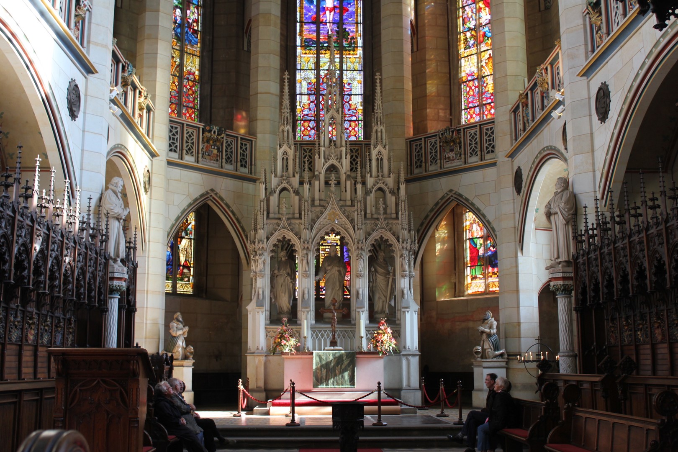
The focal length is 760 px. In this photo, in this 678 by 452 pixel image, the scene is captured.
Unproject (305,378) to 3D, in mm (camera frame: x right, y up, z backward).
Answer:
(-718, -3301, -16484)

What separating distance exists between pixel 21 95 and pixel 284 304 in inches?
337

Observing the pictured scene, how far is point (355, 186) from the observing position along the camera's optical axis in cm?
1908

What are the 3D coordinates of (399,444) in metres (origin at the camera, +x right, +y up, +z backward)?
(0.93, -3.35, -11.70)

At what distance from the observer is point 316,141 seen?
20031mm

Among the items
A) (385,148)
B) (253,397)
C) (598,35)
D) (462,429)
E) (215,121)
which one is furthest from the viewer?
(215,121)

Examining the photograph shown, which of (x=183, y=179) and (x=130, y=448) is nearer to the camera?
(x=130, y=448)

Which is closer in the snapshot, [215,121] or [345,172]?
[345,172]

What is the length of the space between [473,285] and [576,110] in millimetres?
9795

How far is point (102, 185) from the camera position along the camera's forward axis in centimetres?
1320

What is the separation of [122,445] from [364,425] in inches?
275

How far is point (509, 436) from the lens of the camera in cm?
939

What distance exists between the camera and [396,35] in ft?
70.1

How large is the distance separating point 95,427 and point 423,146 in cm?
1520

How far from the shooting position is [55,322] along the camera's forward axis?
1024cm

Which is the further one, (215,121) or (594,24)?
(215,121)

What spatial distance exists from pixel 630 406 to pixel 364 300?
350 inches

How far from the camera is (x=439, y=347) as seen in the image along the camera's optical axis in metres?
22.0

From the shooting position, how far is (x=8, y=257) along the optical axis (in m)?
8.25

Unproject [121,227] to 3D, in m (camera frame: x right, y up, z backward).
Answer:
(-3.69, -0.02, -12.97)

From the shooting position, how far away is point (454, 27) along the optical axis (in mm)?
22906

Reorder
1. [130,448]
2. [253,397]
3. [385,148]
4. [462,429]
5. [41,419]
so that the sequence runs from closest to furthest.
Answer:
[130,448] < [41,419] < [462,429] < [253,397] < [385,148]

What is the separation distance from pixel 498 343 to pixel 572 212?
5.57 m
